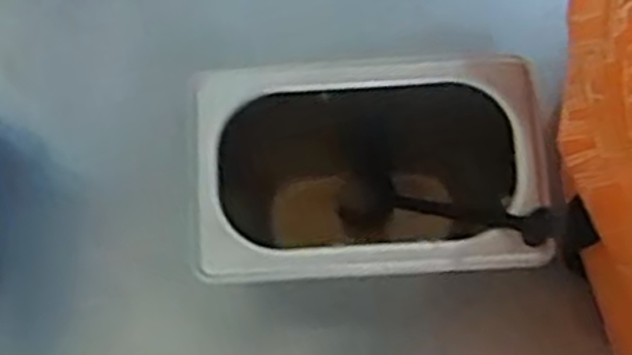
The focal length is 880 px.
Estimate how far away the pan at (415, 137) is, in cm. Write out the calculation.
Edges: (195, 179), (550, 160)
Real size ≈ 20.6 cm
Apparent size = √((550 − 195)² + (179 − 160)²) = 356 px
Depth = focal length × real size / apparent size = 880 × 20.6 / 356 = 50.9 cm
